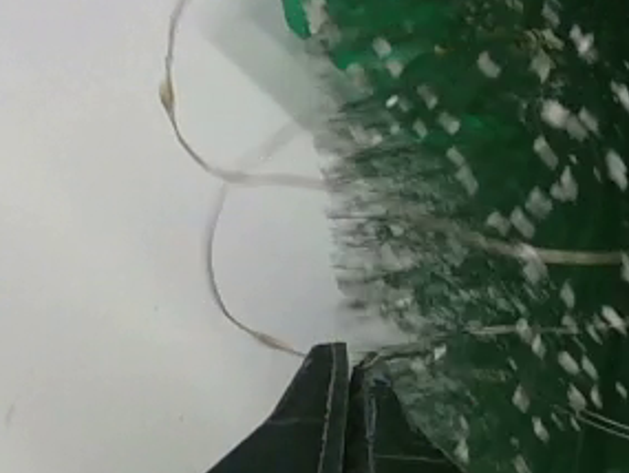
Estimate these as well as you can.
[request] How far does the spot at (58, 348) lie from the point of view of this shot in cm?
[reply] 38.6
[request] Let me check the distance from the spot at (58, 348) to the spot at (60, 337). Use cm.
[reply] 0.6
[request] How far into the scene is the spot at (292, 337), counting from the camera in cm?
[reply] 38.3
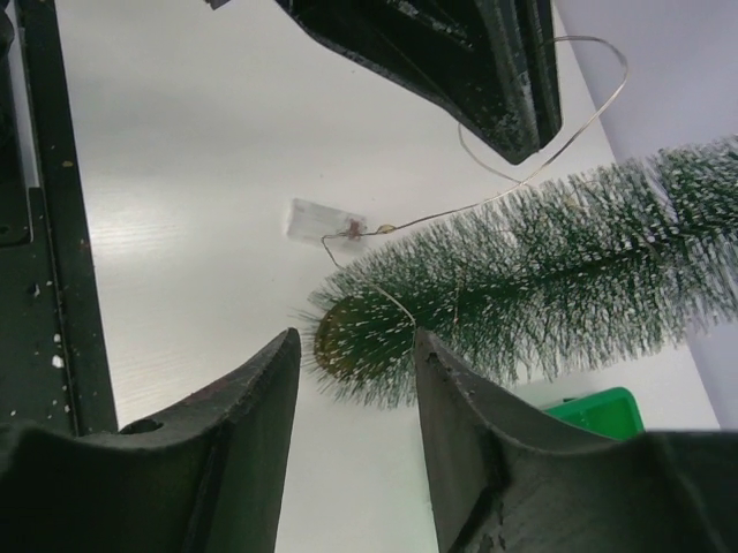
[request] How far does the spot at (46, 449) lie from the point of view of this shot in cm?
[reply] 3.5
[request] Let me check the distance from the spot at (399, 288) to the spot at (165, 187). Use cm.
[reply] 25.2
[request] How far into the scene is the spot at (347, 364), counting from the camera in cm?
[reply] 33.1
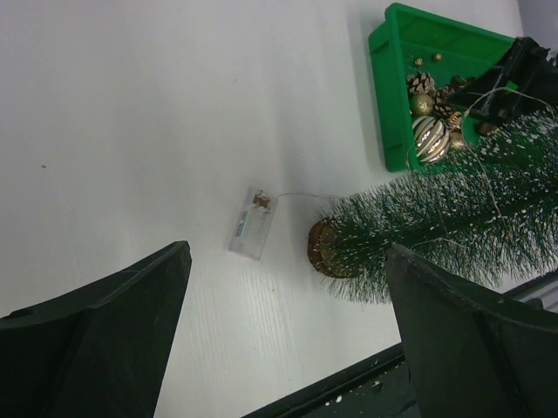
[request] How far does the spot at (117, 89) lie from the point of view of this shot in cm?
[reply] 34.6
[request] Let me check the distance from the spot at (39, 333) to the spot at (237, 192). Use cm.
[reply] 34.0
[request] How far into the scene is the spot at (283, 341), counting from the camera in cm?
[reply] 40.8
